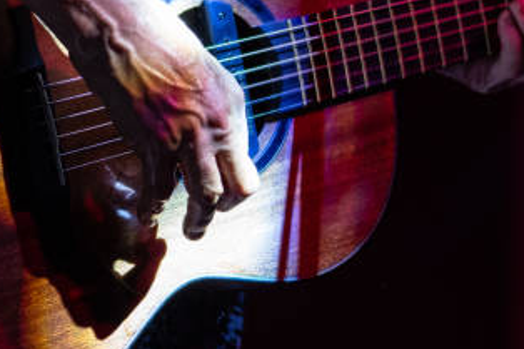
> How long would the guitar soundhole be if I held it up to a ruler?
96 mm.
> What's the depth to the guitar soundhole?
785 mm.
